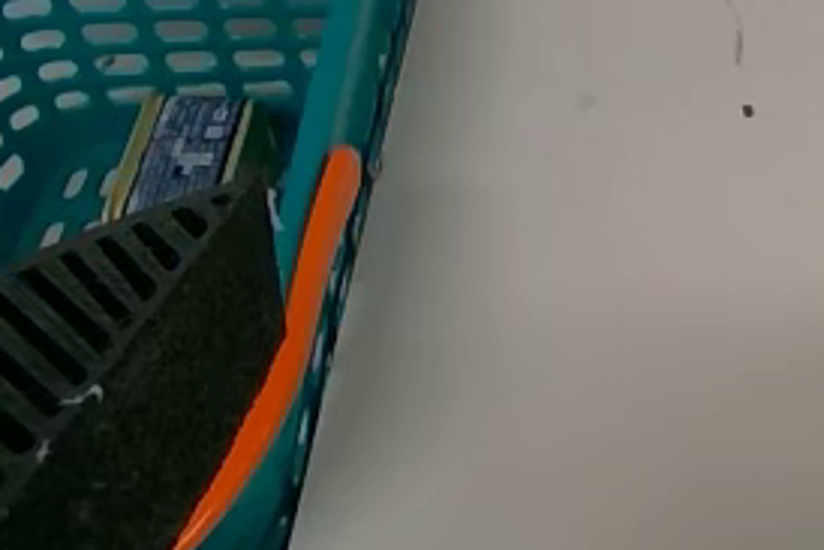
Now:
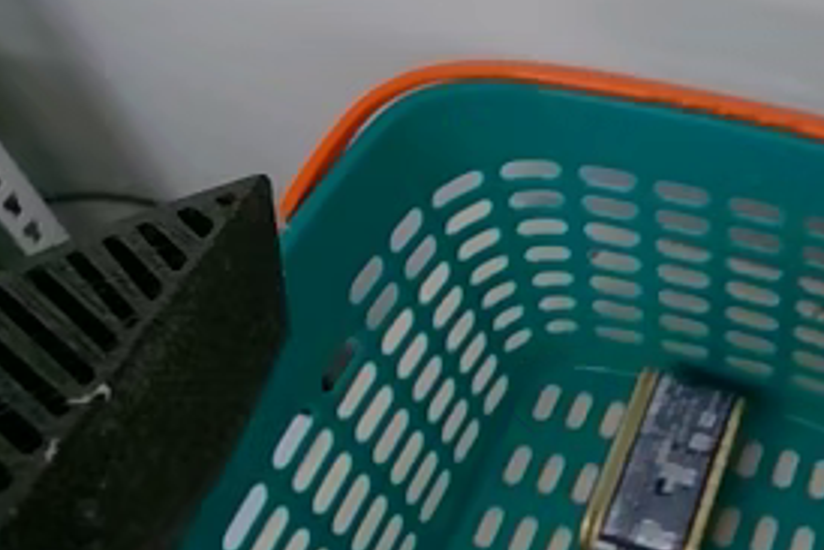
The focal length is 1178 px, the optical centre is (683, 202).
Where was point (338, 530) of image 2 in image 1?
out of view
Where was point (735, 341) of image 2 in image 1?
[239, 57]
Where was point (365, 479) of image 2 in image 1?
out of view
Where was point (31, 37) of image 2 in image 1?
out of view
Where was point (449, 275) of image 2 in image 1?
out of view
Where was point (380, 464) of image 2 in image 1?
out of view
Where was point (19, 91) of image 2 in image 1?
out of view
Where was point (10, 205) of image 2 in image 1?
out of view
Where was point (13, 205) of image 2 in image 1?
out of view
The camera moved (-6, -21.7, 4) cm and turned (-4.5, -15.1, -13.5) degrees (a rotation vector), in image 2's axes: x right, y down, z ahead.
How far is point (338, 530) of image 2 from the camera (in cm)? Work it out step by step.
Match in image 1: out of view, so can't triangulate
Estimated depth ≈ 47.9 cm
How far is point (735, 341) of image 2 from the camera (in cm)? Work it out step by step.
Match in image 1: (239, 57)
Lens distortion: small
Without the rotation = (239, 57) rotated by (4.5, 15.1, 13.5) degrees = (616, -87)
Shift in y = -87 - 341 = -428 px
Pixels from centre = -87 - 202 = -289 px
Depth = (focal length · move down - pixels from centre · move ahead) / shift = (1178 · (-21.7) - (-289) · 4) / (-428) = (-25562.6 - (-1156)) / (-428) = -24406.6 / (-428) = 57.0 cm
